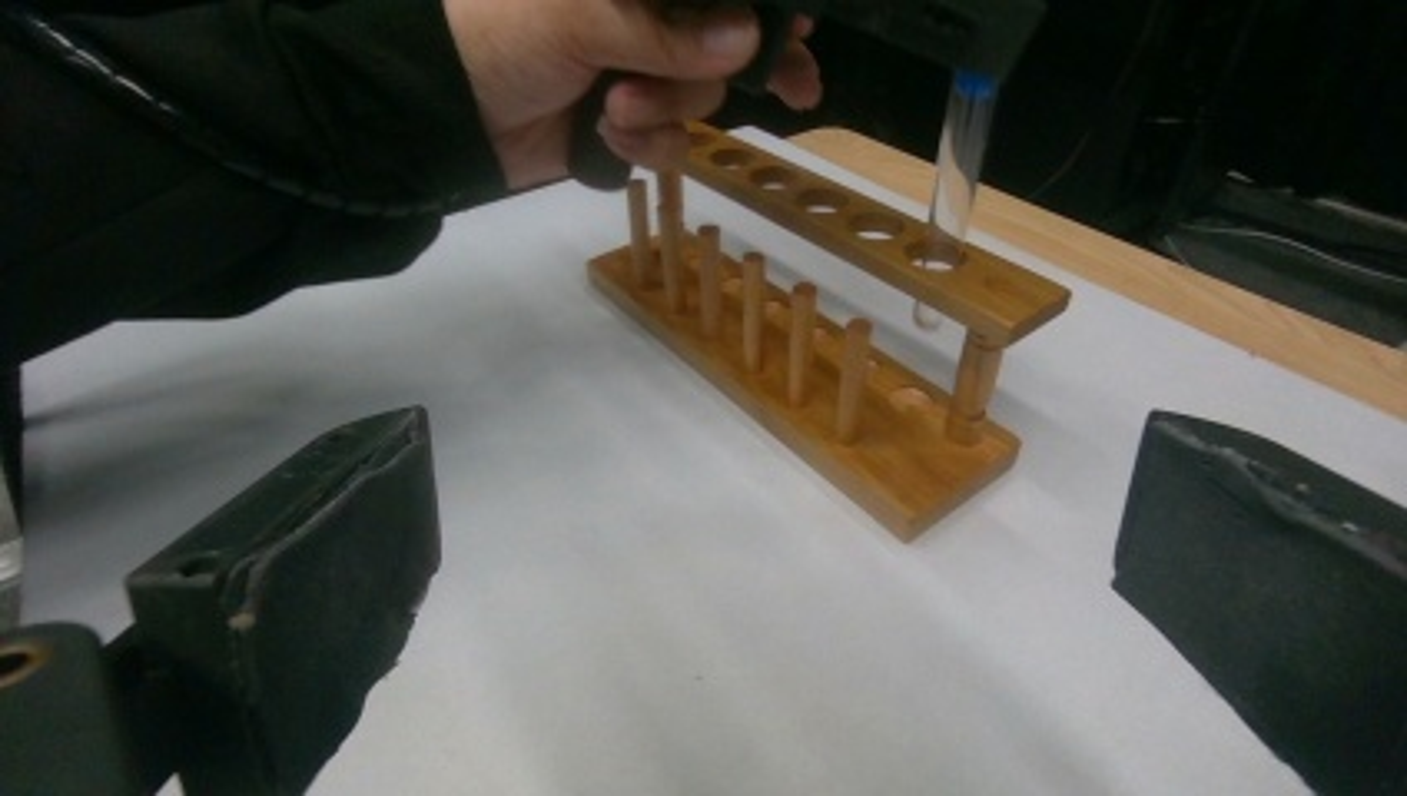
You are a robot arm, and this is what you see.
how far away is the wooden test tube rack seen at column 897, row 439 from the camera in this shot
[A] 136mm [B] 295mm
B
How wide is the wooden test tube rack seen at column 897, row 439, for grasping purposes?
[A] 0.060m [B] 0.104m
B
